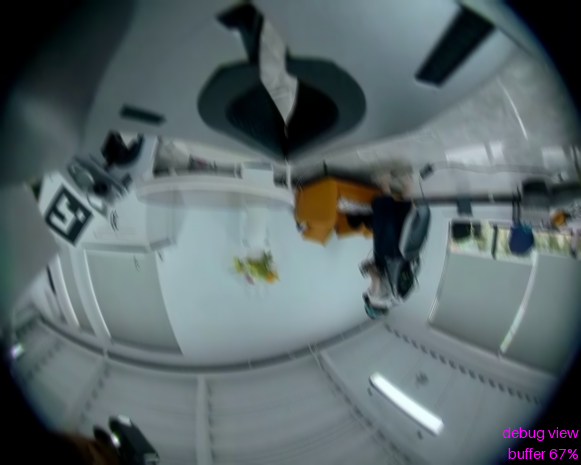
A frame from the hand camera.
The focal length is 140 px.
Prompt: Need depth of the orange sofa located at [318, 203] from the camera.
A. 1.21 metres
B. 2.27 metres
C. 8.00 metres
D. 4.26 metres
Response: A.

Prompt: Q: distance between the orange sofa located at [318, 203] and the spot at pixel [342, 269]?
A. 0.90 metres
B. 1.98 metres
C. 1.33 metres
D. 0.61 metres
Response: C.

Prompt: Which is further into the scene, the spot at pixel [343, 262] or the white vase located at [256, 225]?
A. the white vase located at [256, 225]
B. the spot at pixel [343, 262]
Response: B.

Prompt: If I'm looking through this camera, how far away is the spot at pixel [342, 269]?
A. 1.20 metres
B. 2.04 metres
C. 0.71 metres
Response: B.

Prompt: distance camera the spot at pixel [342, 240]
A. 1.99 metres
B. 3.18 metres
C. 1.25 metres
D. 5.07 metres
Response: A.

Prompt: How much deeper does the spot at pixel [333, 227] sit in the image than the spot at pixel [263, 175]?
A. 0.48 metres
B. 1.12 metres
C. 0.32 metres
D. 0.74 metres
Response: A.

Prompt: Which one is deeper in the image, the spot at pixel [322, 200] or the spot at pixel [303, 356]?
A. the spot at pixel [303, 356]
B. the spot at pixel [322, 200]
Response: A.

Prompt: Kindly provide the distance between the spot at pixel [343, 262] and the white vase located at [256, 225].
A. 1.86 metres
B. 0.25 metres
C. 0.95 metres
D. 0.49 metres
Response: A.

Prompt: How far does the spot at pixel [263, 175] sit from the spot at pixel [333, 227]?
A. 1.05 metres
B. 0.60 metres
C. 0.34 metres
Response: A.

